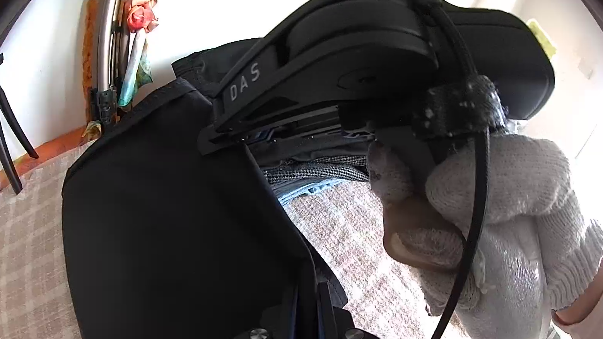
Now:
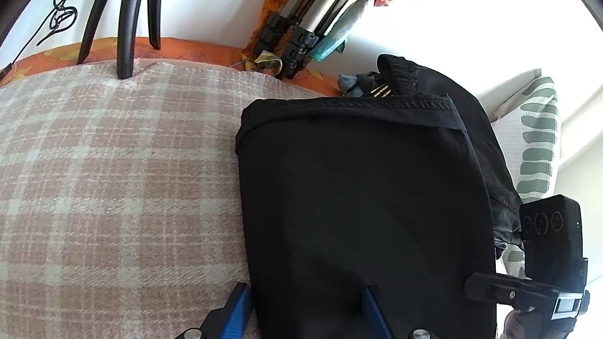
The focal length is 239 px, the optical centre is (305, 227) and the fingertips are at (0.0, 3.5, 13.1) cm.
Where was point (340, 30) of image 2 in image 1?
[128, 72]
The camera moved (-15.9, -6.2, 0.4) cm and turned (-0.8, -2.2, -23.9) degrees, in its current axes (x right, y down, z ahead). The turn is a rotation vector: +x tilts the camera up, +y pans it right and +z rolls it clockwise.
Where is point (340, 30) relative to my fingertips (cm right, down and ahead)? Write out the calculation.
Match in image 1: (128, 72)
Lens distortion: too large to triangulate
Depth: about 19.3 cm
Right of the camera: about 3.8 cm
Down from the camera: about -21.5 cm
Offset = (right, down, depth) - fingertips = (3.8, -21.5, 19.3) - (0.0, 3.5, 13.1) = (3.8, -25.0, 6.2) cm
Between the fingers? no
